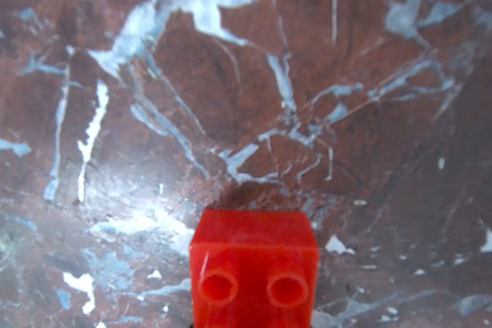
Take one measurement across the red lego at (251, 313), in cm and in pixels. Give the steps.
Actual size ~ 3.1 cm
Endpoints: (193, 313), (311, 313)
Size in pixels = 311 - 193 = 118 px
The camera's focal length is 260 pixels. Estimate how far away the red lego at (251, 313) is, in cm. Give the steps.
Depth = focal length * actual size / size in pixels = 260 * 3.1 / 118 = 6.8 cm
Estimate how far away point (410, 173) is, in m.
0.075
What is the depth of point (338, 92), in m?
0.069
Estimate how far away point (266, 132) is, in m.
0.073
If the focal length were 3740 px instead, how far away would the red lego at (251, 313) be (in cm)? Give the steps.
Depth = focal length * actual size / size in pixels = 3740 * 3.1 / 118 = 98.3 cm
